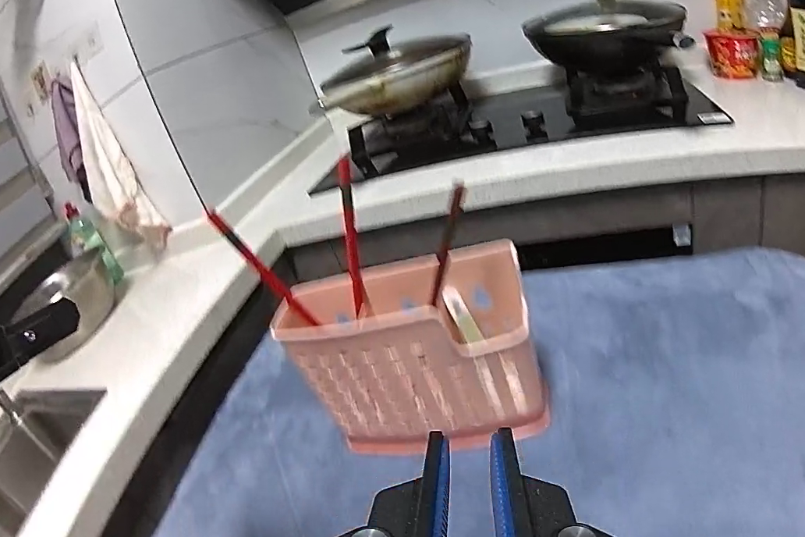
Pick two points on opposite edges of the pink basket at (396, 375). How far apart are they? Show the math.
Actual size ≈ 14.5 cm
Edges: (388, 265), (425, 439)
Size in the image = √((425 - 388)² + (439 - 265)²) = 178 px
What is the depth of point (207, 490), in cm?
43.6
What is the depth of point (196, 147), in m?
0.76
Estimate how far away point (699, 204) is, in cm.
65.4
